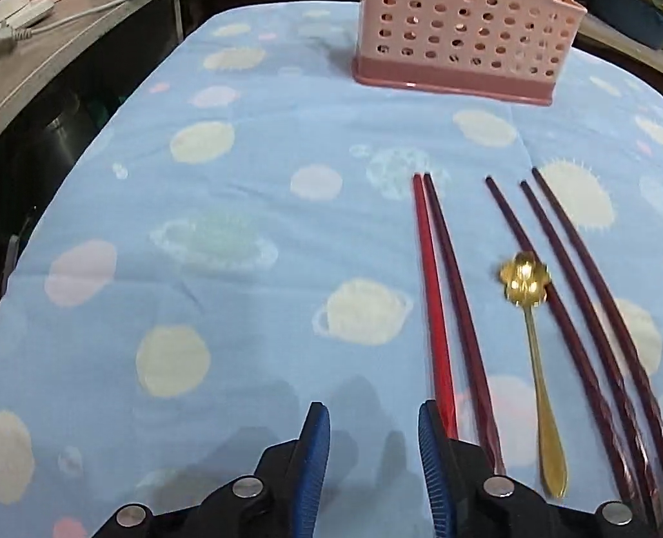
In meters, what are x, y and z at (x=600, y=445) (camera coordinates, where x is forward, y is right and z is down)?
(0.135, 0.121, 0.078)

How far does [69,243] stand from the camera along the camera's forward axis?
0.20 m

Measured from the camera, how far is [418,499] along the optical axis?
12.8 cm

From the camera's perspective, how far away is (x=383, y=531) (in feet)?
0.40

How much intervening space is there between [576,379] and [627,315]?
61mm

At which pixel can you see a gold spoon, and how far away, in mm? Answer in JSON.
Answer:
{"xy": [533, 342], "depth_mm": 167}

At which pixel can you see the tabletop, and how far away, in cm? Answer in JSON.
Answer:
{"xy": [243, 290], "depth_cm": 18.1}

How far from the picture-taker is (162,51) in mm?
542

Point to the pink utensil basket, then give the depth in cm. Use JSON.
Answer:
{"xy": [462, 13], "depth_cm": 24.4}

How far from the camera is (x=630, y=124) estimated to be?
31.0 cm

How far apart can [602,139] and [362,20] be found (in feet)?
0.75

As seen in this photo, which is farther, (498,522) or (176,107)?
(176,107)

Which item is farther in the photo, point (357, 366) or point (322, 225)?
point (322, 225)

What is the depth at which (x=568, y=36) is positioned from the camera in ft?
0.81

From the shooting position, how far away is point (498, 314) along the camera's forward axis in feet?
0.58

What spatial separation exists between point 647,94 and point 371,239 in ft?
1.74

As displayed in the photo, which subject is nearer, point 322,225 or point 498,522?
point 498,522

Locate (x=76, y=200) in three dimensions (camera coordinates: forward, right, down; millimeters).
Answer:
(218, -167, -48)

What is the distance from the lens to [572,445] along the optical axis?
0.448ft
